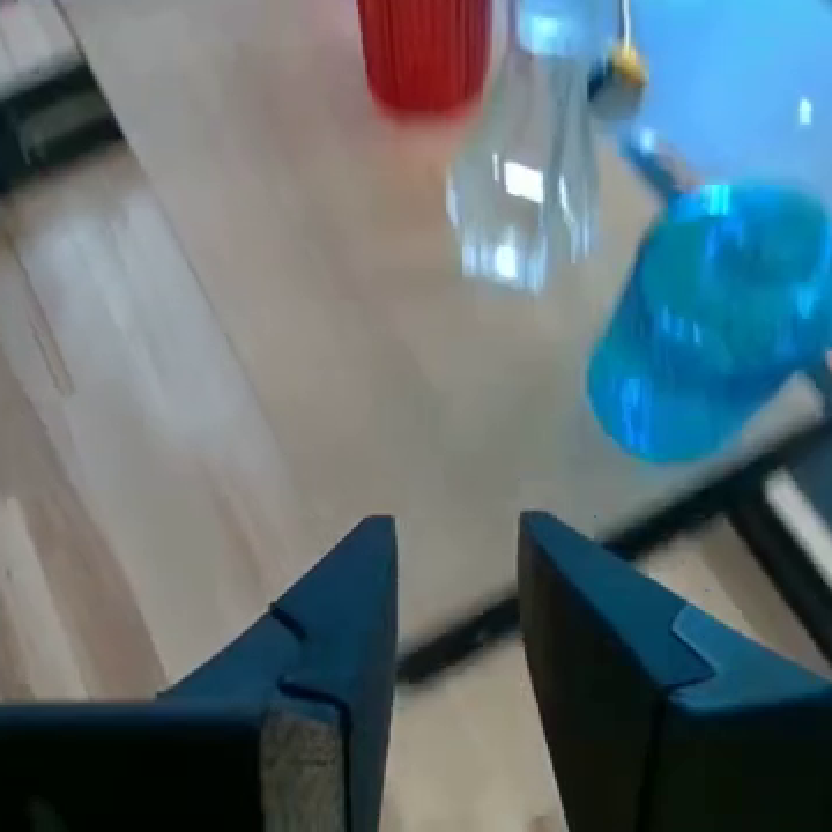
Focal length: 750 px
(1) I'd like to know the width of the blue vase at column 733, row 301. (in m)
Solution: 0.057 metres
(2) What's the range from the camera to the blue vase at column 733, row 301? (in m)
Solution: 0.208 metres
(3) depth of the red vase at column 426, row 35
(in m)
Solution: 0.312 metres
